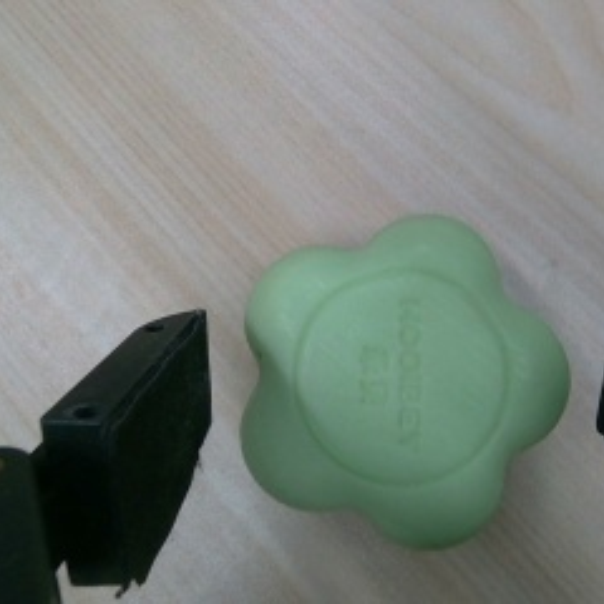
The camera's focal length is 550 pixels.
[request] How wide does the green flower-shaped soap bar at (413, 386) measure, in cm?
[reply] 5.8 cm
